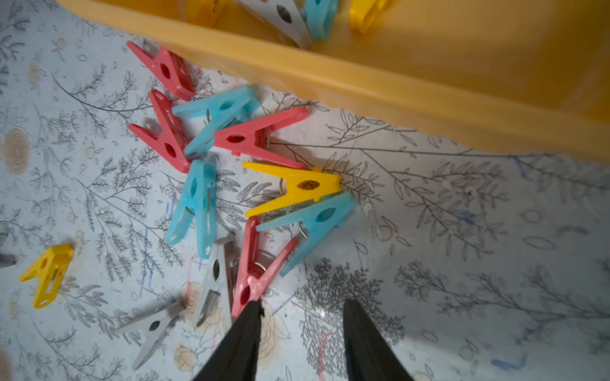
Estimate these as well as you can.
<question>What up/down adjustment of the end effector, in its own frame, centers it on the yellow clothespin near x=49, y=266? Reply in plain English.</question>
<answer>The TCP, moving up or down in the tool frame to center on the yellow clothespin near x=49, y=266, needs to go 0.038 metres down.</answer>
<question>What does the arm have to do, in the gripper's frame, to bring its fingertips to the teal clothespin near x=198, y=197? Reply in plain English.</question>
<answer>Travel 0.064 metres left, 0.026 metres up and 0.051 metres forward.</answer>
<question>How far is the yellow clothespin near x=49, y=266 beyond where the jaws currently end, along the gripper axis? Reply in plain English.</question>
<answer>I'd say 0.062 metres.</answer>
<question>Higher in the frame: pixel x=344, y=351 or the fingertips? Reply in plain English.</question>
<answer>The fingertips are higher in the frame.</answer>
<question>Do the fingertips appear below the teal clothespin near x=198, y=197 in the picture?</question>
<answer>Yes.</answer>
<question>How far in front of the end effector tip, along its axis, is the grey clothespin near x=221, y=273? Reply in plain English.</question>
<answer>The grey clothespin near x=221, y=273 is 0.030 metres ahead.</answer>
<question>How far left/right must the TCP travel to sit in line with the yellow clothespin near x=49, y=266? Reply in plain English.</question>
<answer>It's 0.202 metres left.</answer>
